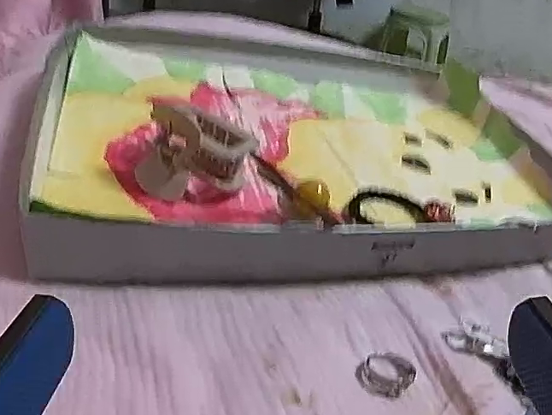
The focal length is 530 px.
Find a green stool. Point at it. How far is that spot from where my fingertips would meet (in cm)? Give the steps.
Where the fingertips would meet: at (290, 289), depth ~ 13.1 cm
Green stool: at (416, 32), depth ~ 203.7 cm
Ahead = object depth - fingertip depth = 203.7 - 13.1 = 190.6 cm
Right of the fingertips ~ 50.0 cm
Down from the fingertips ~ -51.4 cm
Straight-line distance = sqrt(ahead**2 + right**2 + down**2) = sqrt(190.6**2 + 50.0**2 + (-51.4)**2) = 203.6 cm
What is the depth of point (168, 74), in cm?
39.9
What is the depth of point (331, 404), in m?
0.17
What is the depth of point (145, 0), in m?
2.03
